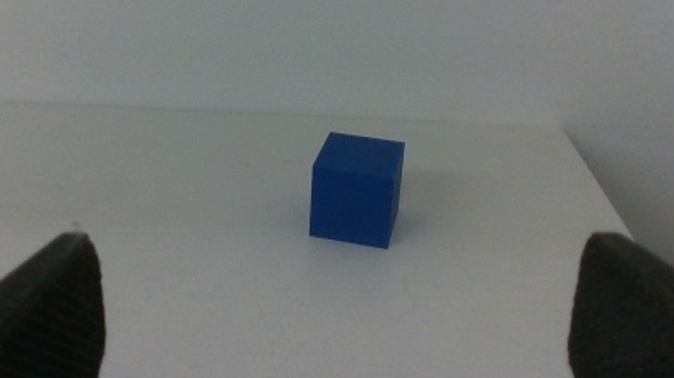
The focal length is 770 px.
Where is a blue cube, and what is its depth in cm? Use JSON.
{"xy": [356, 189], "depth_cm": 46.0}
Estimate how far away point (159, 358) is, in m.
0.381
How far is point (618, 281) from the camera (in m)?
0.103
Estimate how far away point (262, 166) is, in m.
0.574
